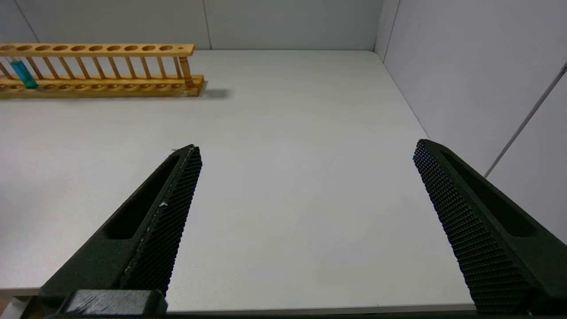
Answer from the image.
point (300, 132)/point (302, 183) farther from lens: Point (300, 132).
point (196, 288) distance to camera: 24.5 centimeters.
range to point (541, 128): 29.5 centimeters.
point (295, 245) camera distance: 30.2 centimeters.
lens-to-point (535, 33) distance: 30.3 centimeters.
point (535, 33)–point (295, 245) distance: 33.8 centimeters.
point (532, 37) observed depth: 30.6 centimeters.
